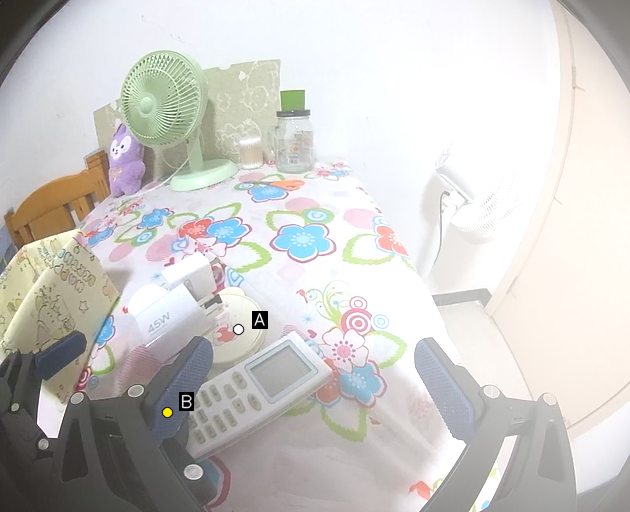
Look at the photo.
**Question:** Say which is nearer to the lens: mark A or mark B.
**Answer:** Mark B

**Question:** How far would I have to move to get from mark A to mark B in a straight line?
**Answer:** 0.128 m

